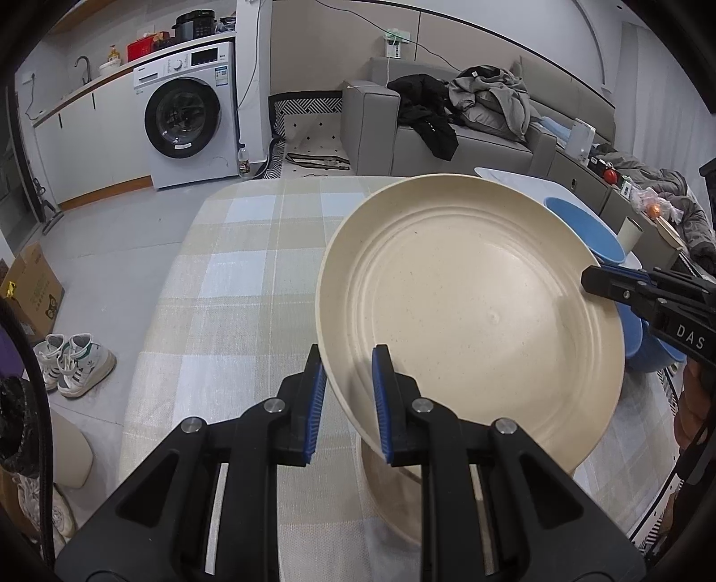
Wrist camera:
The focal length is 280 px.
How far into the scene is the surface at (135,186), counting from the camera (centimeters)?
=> Approximately 184 centimeters
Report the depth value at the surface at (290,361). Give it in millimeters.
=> Approximately 278 millimeters
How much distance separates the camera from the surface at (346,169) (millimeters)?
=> Approximately 2013 millimeters
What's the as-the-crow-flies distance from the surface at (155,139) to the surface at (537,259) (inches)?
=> Approximately 92 inches
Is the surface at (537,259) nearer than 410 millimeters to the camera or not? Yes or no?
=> Yes
